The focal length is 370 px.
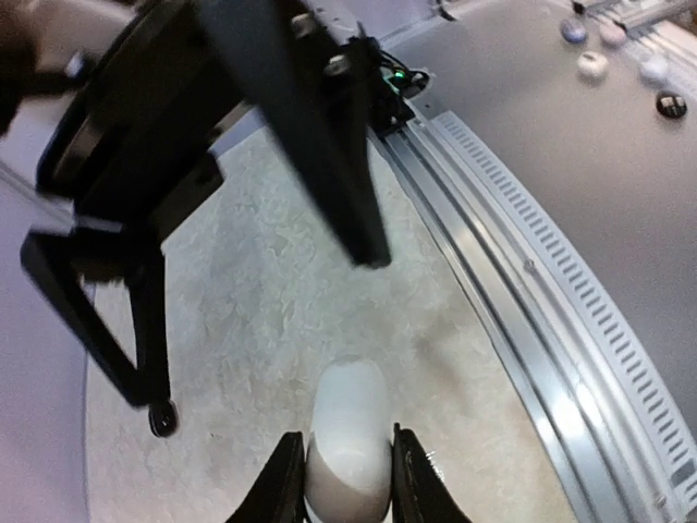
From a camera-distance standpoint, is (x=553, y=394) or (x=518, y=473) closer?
(x=518, y=473)

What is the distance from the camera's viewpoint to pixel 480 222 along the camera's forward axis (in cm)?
40.9

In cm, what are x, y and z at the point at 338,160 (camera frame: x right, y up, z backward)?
(-0.2, 2.0, -7.6)

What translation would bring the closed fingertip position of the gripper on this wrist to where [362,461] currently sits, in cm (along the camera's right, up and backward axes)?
(0.4, 0.3, 1.2)

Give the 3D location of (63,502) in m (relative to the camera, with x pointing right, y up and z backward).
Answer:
(-0.502, -0.440, -0.425)

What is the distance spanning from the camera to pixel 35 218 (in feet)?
2.248

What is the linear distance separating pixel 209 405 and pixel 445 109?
546 mm

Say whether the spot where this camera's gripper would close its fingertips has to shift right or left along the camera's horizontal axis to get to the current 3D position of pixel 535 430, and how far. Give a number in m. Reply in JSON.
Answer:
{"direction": "right", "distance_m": 0.171}

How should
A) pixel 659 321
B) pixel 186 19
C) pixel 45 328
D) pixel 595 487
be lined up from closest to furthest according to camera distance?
pixel 186 19 < pixel 595 487 < pixel 659 321 < pixel 45 328

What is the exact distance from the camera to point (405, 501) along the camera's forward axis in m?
0.066

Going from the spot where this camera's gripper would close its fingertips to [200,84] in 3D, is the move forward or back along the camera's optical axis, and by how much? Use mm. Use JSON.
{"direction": "forward", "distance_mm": 18}

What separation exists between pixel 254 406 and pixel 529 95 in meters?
0.573

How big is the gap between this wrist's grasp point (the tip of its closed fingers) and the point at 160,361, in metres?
0.077

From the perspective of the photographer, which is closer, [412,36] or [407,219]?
[407,219]

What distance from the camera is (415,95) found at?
0.572m

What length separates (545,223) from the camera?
371 millimetres

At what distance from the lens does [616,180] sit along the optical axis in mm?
351

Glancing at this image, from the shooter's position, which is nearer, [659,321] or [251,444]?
[659,321]

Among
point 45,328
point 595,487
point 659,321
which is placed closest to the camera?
point 595,487

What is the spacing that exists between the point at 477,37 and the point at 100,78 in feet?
2.300

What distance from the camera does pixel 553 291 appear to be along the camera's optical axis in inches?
13.09

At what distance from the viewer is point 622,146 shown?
365mm

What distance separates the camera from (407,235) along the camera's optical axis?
17.51 inches

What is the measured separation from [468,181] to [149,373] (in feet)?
1.374

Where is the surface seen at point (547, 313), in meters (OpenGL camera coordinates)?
(0.199, -0.056, -0.326)

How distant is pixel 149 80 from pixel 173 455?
505 mm

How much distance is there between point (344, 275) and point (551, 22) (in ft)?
2.015
